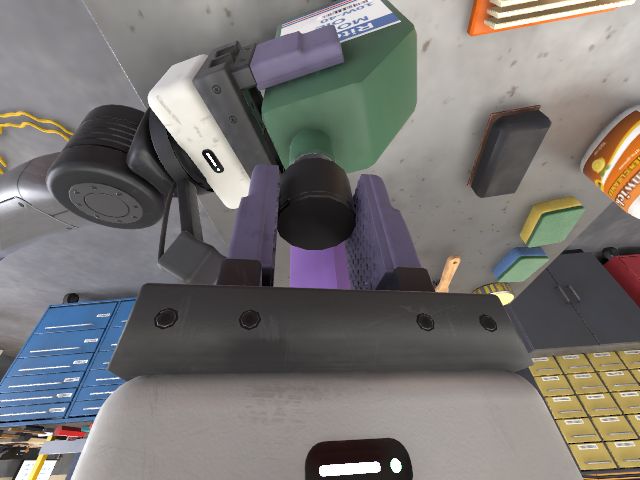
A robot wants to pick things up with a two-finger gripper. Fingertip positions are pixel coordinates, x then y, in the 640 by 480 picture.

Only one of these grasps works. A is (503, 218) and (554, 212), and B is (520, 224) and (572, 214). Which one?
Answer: B

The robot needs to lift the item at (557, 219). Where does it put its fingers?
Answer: [[524, 218], [581, 198]]

